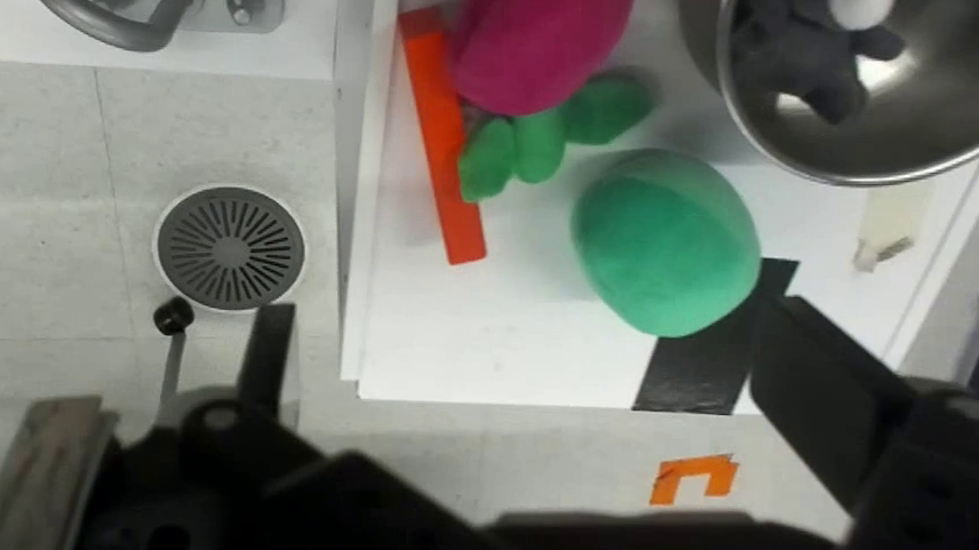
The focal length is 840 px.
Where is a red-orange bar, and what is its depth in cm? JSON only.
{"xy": [443, 136], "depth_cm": 28.6}
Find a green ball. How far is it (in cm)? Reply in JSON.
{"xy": [667, 244], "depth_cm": 28.8}
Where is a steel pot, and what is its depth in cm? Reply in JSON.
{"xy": [930, 26], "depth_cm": 28.8}
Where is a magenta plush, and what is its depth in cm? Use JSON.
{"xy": [547, 2], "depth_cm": 24.0}
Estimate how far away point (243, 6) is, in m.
0.610
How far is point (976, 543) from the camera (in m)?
0.083
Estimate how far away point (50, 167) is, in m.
1.222
